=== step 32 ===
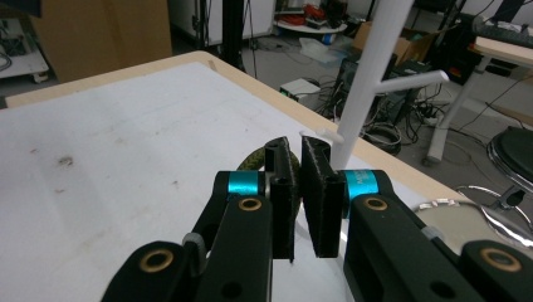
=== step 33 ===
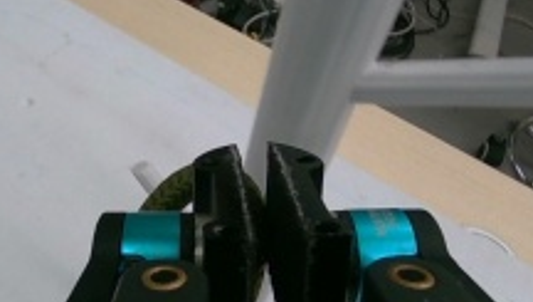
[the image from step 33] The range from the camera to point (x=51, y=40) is 0.37m.
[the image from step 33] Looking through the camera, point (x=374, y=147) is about 0.37m away.
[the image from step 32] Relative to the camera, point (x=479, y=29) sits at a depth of 1.15m.
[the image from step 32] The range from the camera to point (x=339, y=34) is 2.87m.
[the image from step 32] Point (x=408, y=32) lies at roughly 2.23m from the camera.
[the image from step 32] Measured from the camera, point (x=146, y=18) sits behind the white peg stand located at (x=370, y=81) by 1.53m.
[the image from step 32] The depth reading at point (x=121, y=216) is 0.32m.
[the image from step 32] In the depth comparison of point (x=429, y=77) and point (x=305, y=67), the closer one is point (x=429, y=77).
